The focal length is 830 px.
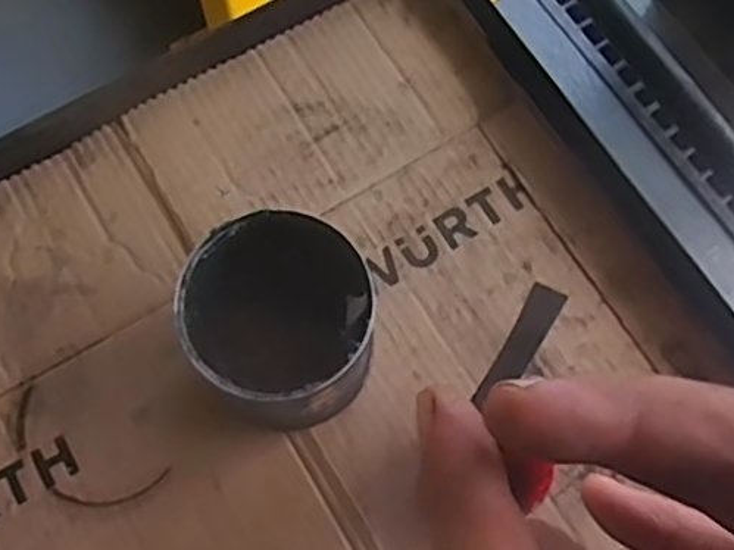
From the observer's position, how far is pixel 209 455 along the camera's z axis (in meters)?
0.488

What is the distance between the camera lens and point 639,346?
0.501 m

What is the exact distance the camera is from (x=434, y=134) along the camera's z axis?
1.784ft

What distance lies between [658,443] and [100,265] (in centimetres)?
42.9

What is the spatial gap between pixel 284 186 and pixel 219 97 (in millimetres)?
76

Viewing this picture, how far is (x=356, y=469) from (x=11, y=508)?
0.662 ft

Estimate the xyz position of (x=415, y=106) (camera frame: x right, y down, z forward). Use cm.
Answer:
(3.2, -11.2, 54.6)

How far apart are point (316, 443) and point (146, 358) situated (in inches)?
4.61

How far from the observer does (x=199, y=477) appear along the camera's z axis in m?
0.485

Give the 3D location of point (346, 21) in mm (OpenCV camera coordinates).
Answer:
(-14, -175, 568)

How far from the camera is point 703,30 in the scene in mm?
1394

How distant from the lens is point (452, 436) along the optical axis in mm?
164

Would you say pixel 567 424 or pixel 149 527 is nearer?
pixel 567 424

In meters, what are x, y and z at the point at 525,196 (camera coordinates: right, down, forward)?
(0.102, -0.051, 0.532)

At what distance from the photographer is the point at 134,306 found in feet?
1.686

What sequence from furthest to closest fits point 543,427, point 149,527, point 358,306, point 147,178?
point 147,178, point 149,527, point 358,306, point 543,427

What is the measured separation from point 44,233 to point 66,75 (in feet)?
4.572

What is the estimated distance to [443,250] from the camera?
523mm

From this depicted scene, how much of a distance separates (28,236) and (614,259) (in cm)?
36.9

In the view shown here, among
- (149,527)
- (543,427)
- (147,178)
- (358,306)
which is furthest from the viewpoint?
(147,178)

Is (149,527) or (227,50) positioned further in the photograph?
(227,50)

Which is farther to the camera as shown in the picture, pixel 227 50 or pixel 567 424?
pixel 227 50

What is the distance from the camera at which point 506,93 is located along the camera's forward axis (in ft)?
1.802
